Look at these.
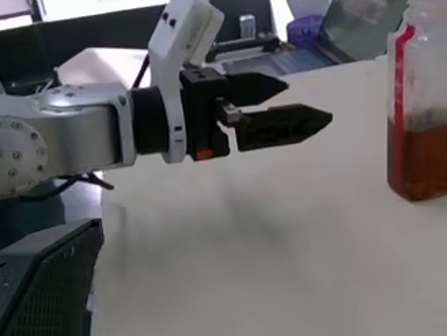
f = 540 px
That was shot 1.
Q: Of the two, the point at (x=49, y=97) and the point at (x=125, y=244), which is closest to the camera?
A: point at (x=49, y=97)
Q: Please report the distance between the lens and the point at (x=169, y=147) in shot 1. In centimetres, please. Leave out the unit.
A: 38.3
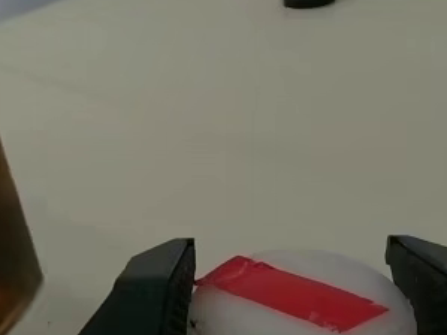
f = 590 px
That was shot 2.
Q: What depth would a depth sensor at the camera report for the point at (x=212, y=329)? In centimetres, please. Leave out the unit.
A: 8.2
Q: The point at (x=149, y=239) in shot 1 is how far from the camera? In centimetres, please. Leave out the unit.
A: 42.2
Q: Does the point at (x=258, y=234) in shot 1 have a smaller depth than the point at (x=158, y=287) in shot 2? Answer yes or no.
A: No
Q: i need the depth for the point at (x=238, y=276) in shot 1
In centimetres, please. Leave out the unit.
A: 37.0
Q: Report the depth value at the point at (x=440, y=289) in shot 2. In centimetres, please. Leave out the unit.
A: 7.9
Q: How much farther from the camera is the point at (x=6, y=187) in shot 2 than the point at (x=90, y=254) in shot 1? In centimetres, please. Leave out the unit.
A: 9.7
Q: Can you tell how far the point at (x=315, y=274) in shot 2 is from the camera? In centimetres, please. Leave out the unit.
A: 9.0
